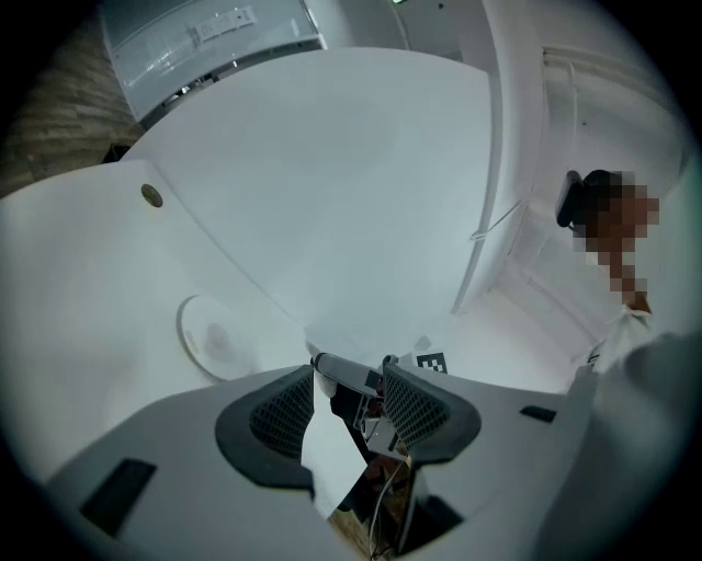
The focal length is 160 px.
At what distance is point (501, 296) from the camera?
1998mm

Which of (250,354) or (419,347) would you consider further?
(419,347)

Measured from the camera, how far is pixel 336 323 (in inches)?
34.68

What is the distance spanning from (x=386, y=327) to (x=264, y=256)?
1.009 metres

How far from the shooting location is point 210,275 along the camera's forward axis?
317mm

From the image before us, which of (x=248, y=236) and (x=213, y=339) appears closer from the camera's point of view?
(x=213, y=339)

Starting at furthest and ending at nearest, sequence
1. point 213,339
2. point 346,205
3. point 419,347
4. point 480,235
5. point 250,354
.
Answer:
point 419,347 → point 480,235 → point 346,205 → point 250,354 → point 213,339

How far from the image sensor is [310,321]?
0.776 metres

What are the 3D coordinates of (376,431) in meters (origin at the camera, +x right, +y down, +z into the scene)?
(0.033, 0.196, 0.170)

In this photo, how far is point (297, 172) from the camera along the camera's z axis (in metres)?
0.389

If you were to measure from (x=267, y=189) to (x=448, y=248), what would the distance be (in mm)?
1042

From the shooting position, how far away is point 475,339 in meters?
1.825

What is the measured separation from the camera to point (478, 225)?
101.1 cm

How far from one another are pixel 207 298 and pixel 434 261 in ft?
3.632

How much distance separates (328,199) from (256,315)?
0.410m

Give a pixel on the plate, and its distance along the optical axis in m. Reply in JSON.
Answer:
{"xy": [213, 335], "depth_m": 0.242}

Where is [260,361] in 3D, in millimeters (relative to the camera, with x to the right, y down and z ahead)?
(-219, 192, 346)

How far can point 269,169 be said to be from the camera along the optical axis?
0.350 metres
